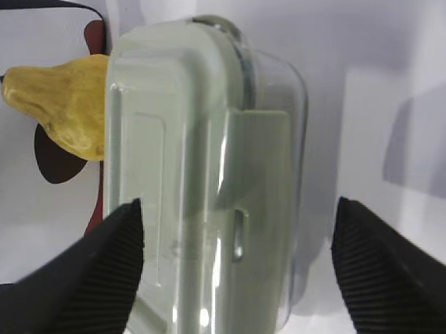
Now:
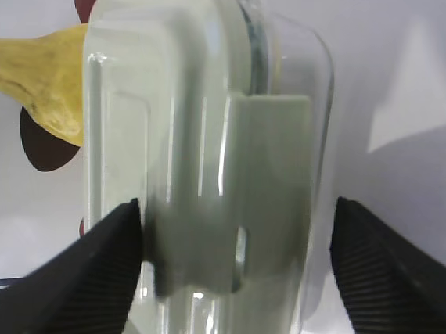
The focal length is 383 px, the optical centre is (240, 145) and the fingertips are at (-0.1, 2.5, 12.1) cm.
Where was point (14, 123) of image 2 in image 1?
[28, 140]
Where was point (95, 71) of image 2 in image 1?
[117, 97]
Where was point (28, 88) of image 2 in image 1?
[47, 109]
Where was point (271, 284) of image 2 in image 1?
[263, 256]
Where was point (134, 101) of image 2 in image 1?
[152, 119]
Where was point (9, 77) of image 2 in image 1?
[31, 99]
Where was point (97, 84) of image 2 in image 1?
[118, 107]
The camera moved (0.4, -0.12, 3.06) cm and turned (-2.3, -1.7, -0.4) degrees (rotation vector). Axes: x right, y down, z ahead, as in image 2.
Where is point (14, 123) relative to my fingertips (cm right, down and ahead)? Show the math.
Match in image 1: (28, 140)
Lens distortion: small
Without the rotation = (28, 140) rotated by (2.3, 1.7, 0.4) degrees = (42, 123)
Shift in x = 42 - 14 = 28 px
Pixels from centre = 42 - 240 = -198 px
Depth = (focal length * move right - pixels from centre * move ahead) / shift = (383 * 0.4 - (-198) * 3.06) / 28 = (153.2 - (-605.88)) / 28 = 759.08 / 28 = 27.1 cm
Right of the camera ~ -15.8 cm
Down from the camera ~ -1.6 cm
Offset = (right, down, depth) - fingertips = (-15.8, -1.6, 27.1) - (-0.1, 2.5, 12.1) = (-15.7, -4.1, 15.0) cm
If I closed now, would that point be between the fingertips? no
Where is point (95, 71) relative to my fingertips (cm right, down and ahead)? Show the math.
Match in image 1: (117, 97)
Lens distortion: small
Without the rotation = (117, 97) rotated by (2.3, 1.7, 0.4) degrees = (129, 81)
Shift in x = 129 - 95 = 34 px
Pixels from centre = 129 - 240 = -111 px
Depth = (focal length * move right - pixels from centre * move ahead) / shift = (383 * 0.4 - (-111) * 3.06) / 34 = (153.2 - (-339.66)) / 34 = 492.86 / 34 = 14.5 cm
Right of the camera = (x - centre x) * depth / focal length = (95 - 240) * 14.5 / 383 = -5.5 cm
Down from the camera = (y - centre y) * depth / focal length = (71 - 145) * 14.5 / 383 = -2.8 cm
Offset = (right, down, depth) - fingertips = (-5.5, -2.8, 14.5) - (-0.1, 2.5, 12.1) = (-5.4, -5.3, 2.4) cm
If I closed now, would that point be between the fingertips? no
